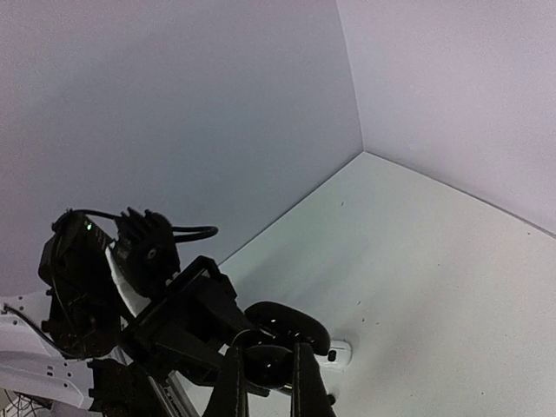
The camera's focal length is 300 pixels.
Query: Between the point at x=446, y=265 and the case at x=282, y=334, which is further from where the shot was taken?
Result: the point at x=446, y=265
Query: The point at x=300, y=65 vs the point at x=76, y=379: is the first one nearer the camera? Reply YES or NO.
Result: NO
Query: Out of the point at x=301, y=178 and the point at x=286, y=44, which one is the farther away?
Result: the point at x=301, y=178
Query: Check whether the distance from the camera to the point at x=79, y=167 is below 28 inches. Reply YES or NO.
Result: YES
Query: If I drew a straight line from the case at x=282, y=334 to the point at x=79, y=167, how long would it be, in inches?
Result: 16.5 inches
